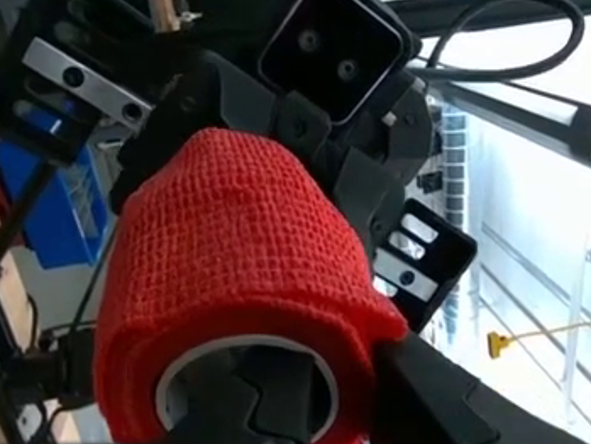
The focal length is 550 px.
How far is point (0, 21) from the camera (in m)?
2.31
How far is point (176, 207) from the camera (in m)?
0.10
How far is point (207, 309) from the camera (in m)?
0.08
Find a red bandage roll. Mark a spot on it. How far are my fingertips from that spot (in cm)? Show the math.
Where the fingertips would meet: at (339, 328), depth ≈ 10.9 cm
Red bandage roll: at (239, 273), depth ≈ 8.6 cm
Forward = object depth − fingertip depth = 8.6 − 10.9 = -2.3 cm
Right of the fingertips ≈ -1.8 cm
Down from the fingertips ≈ -1.3 cm
Total distance = √(forward² + right² + down²) = √((-2.3)² + (-1.8)² + (-1.3)²) = 3.2 cm
